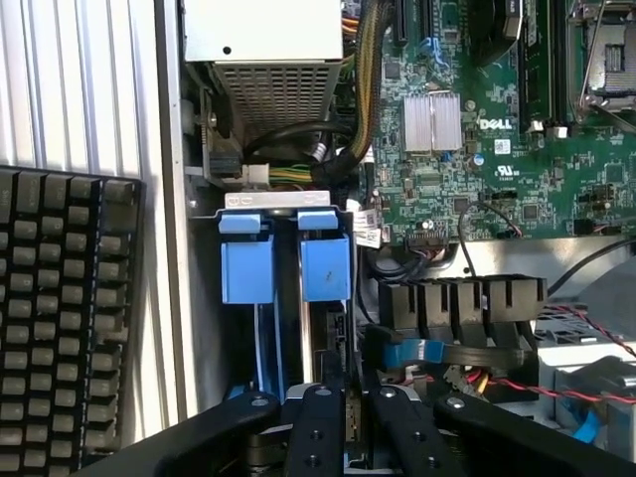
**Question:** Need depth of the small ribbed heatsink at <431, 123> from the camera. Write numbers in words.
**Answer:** Twelve inches

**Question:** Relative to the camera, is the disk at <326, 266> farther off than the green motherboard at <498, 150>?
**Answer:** No

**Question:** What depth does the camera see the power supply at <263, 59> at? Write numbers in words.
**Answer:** Six inches

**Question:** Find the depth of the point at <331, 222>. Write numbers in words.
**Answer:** Six inches

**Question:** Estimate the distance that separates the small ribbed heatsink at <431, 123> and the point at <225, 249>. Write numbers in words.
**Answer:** Eight inches

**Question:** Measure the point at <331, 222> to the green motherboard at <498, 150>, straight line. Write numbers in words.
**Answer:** Eight inches

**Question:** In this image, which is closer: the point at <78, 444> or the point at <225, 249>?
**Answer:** The point at <225, 249>

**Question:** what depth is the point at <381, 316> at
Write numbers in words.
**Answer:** Ten inches

